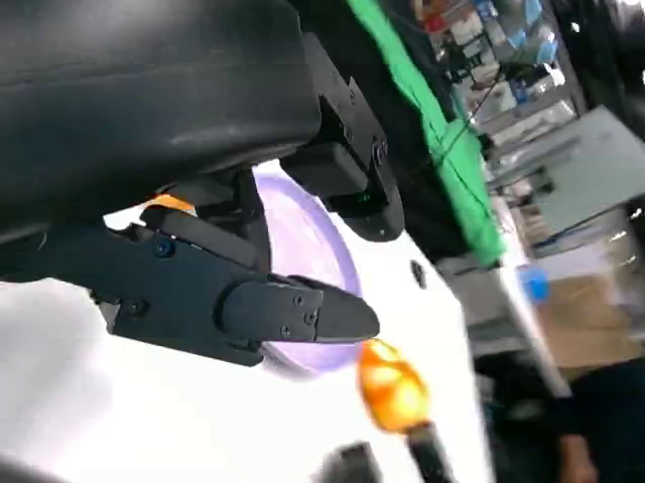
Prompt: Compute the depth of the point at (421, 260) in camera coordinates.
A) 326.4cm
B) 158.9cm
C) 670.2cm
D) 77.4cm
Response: D) 77.4cm

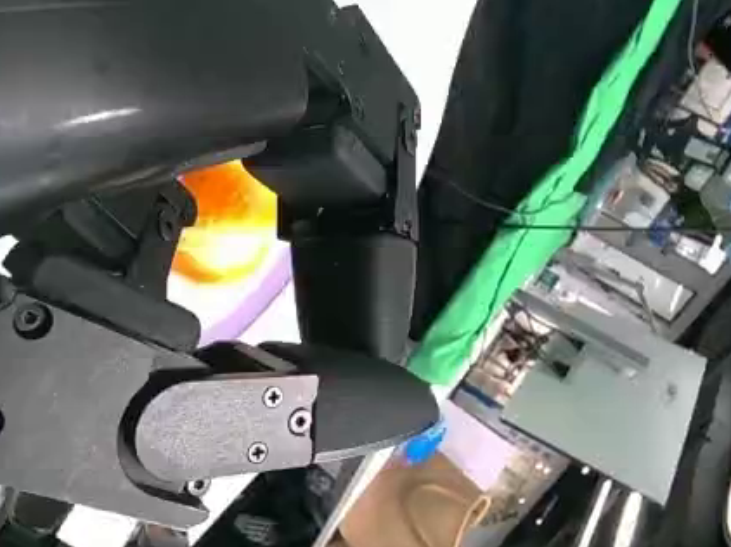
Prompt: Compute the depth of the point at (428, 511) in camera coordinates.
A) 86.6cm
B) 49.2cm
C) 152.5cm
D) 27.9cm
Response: C) 152.5cm

